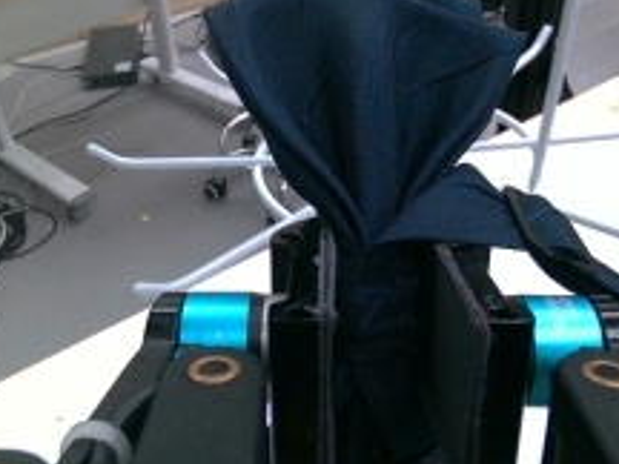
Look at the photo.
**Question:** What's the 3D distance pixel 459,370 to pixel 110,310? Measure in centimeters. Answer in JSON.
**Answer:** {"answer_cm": 138.0}

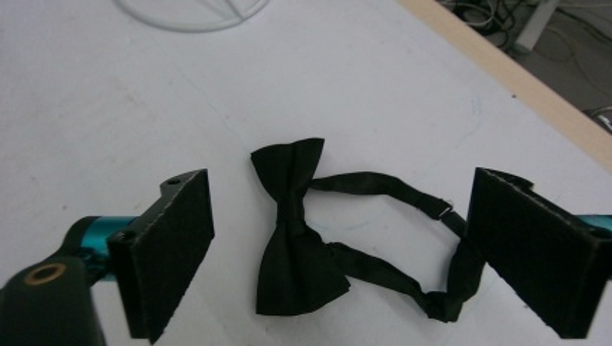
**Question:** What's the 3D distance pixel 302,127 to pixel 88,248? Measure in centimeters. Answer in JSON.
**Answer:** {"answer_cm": 16.3}

